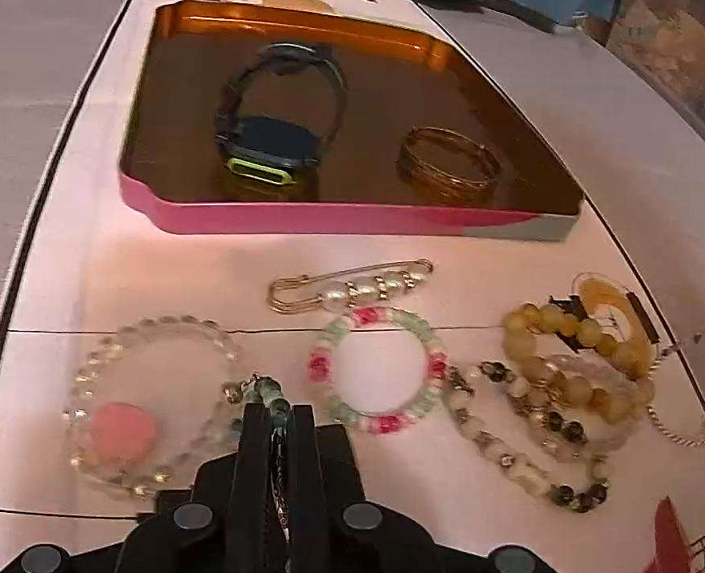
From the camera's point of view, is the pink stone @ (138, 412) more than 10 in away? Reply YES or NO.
NO

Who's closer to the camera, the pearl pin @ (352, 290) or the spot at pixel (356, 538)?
The spot at pixel (356, 538)

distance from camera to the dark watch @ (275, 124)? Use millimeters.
238 mm

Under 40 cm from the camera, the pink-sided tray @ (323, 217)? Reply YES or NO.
YES

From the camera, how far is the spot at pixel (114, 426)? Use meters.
0.137 m

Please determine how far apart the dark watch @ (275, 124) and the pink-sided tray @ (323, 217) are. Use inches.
2.6 in

